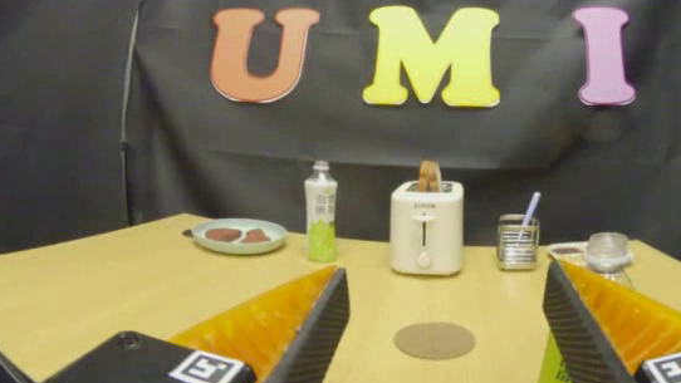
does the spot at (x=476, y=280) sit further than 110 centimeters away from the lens No.
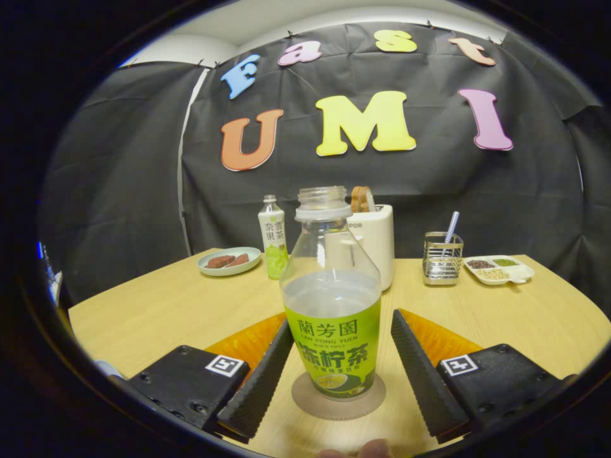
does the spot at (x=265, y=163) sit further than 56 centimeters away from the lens Yes.
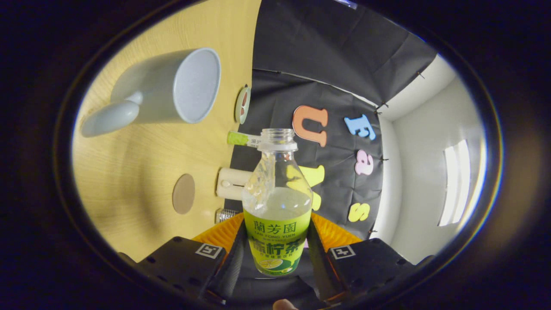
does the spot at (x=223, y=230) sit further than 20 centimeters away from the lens No.
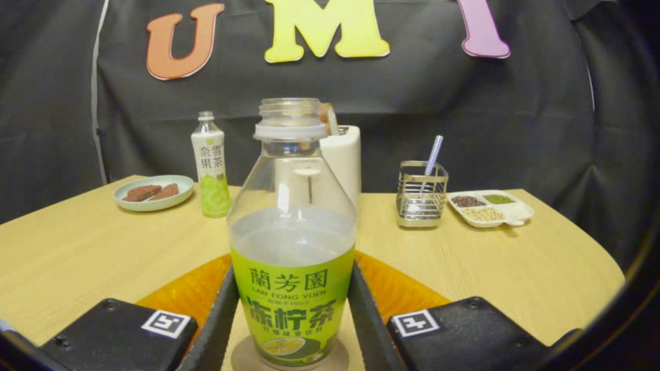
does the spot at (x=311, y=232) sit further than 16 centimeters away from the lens No.
